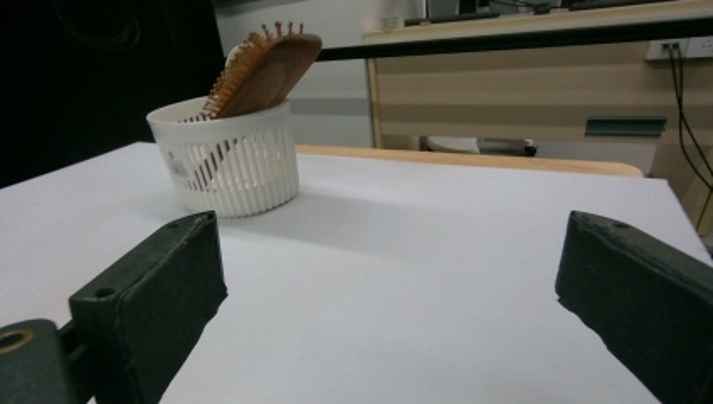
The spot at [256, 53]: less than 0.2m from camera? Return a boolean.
false
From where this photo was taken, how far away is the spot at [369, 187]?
0.398m
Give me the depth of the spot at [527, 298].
0.224m
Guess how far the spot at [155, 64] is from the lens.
1.521m
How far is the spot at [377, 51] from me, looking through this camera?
1.147m
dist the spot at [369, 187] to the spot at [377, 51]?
0.879m
